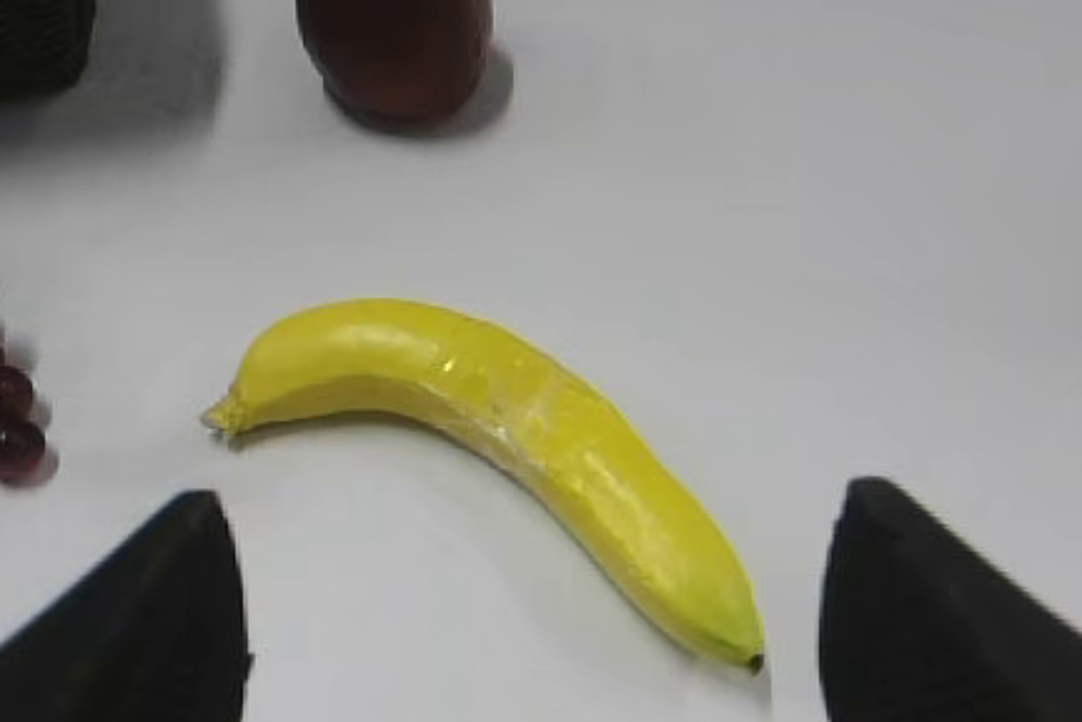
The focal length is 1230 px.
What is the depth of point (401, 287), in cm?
42.1
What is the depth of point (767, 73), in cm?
48.0
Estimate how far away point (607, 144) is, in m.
0.46
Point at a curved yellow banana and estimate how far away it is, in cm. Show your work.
Position in the image: (499, 455)
Opposite edges: (258, 336), (737, 554)
Apparent span = √((737 - 258)² + (554 - 336)²) = 526 px
Actual span ≈ 15.7 cm
Distance = focal length × actual span / apparent span = 1230 × 15.7 / 526 = 36.7 cm
